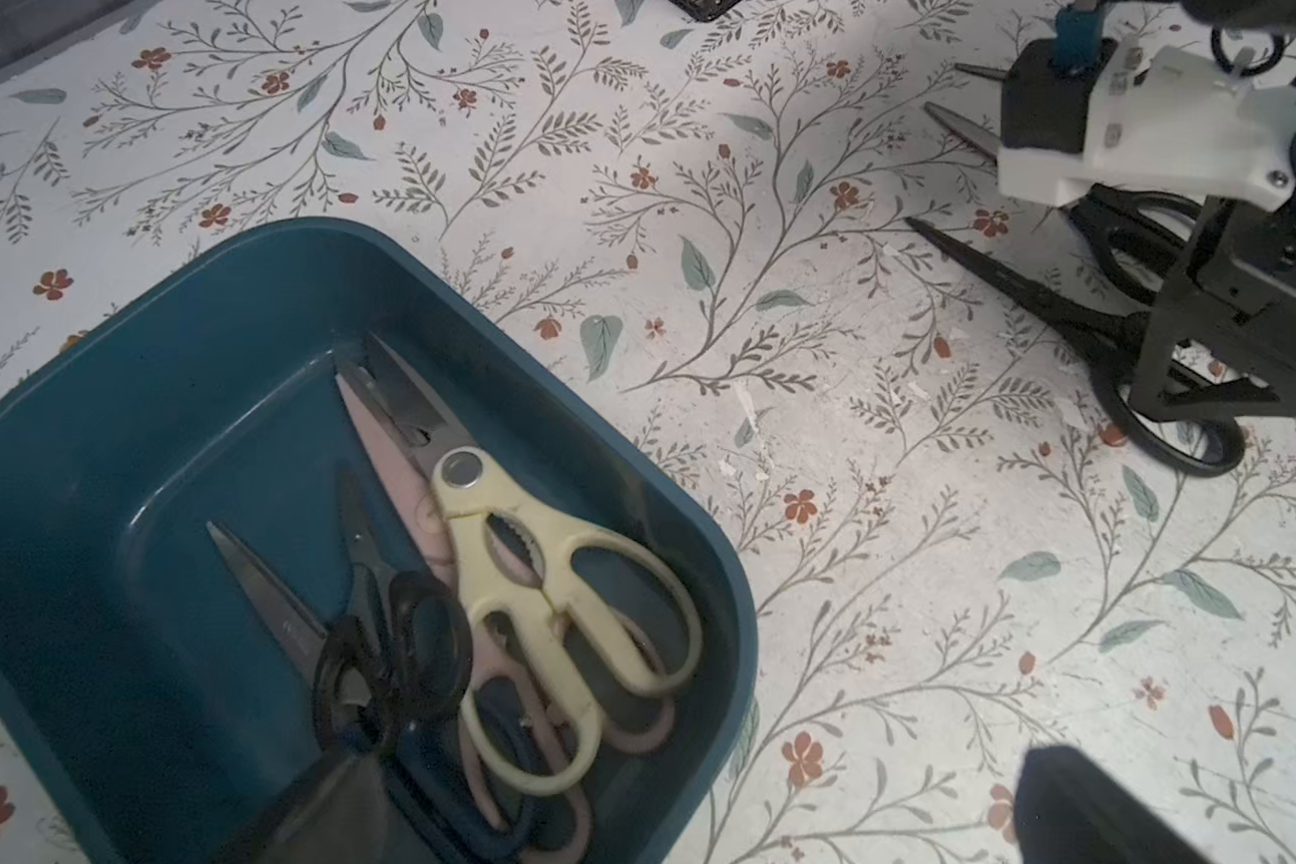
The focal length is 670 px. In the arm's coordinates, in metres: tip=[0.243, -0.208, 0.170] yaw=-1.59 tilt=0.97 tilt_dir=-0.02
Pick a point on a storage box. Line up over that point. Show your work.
Storage box: at (73, 424)
Going straight down, the gripper lands at: (693, 785)
Gap right in the picture ≈ -0.216 m
Gap up in the picture ≈ 0.105 m
Picture right, in the arm's axes = (cos(yaw), sin(yaw)) = (cos(-1.59), sin(-1.59)) = (-0.019, -1.000)
Picture up, in the arm's axes = (-sin(yaw), cos(yaw)) = (1.000, -0.019)
Move = gap right × picture right + gap up × picture up = -0.216 × (-0.019, -1.000) + 0.105 × (1.000, -0.019) = (0.109, 0.214) m
New position = tip + move = (0.243, -0.208) + (0.109, 0.214) = (0.352, 0.006) m
Distance to move = √(0.109² + 0.214²) = 0.240 m
Lined up before moving (within 0.02 m)? 0.240 ≥ 0.02, so no
